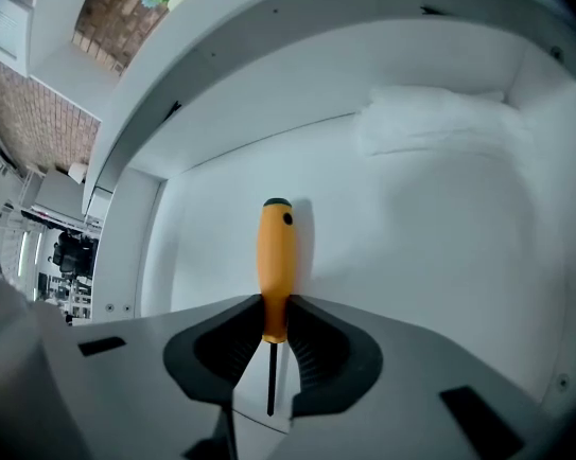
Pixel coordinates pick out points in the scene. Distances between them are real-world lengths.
Report the point-to-point distance between pixel [205, 250] and pixel [243, 111]. Reply in plain English. Answer: It comes to 5.9 in.
Now determine: pixel [136, 245] or pixel [380, 230], which is farther from the camera? Reply in plain English. Answer: Pixel [136, 245] is further.
Quick one: pixel [205, 250] or pixel [243, 111], which is farther out from the camera? Reply in plain English. Answer: Pixel [205, 250] is further.
depth of pixel [188, 332]
Reply in plain English. Answer: 2.1 in from the camera.
What's the depth of pixel [246, 198] in this frame? Reply in plain English. Answer: It's about 6.1 in away.
what's the real distance pixel [246, 198] to pixel [380, 230]
Reply in plain English. Answer: The distance is about 4.8 in.
Looking at this photo, what's the depth of pixel [299, 271]? Reply in plain English. Answer: Pixel [299, 271] sits about 4.6 in away.
Please determine how far apart pixel [136, 245] and pixel [188, 332] are. Reply in plain English. Answer: I'd say 11.4 in.
